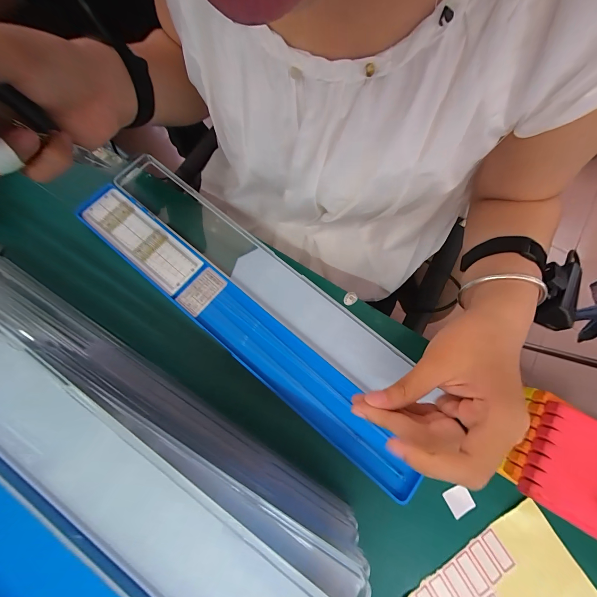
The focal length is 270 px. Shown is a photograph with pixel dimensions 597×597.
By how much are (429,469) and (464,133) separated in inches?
8.23

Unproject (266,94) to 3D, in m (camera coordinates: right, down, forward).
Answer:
(-0.025, -0.161, 0.211)

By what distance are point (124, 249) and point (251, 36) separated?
23.0 centimetres

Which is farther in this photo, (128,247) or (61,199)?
(61,199)

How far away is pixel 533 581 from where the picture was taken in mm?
224

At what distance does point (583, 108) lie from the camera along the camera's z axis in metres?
0.144

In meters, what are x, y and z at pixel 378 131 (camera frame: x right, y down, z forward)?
(0.056, -0.117, 0.187)

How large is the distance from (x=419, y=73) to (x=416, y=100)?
14mm

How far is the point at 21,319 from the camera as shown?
0.222 metres

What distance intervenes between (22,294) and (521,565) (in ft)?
1.668

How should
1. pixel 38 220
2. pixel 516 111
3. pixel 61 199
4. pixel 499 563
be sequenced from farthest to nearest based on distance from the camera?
pixel 61 199
pixel 38 220
pixel 499 563
pixel 516 111

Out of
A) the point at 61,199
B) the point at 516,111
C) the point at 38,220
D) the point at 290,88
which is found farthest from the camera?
the point at 61,199

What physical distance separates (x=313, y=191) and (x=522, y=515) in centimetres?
34.3

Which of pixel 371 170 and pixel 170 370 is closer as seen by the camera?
pixel 371 170

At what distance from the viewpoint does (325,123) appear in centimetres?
20.3

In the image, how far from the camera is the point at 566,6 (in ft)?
0.397

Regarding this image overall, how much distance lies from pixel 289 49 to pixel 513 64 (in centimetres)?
13.6

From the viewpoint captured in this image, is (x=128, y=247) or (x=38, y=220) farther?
(x=38, y=220)

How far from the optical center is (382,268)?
382mm

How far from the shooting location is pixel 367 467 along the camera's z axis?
0.817 ft

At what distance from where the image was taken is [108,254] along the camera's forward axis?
0.342 metres

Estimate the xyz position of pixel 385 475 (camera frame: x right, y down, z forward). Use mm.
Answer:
(80, 161, 244)

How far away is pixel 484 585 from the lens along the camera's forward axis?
0.224 m
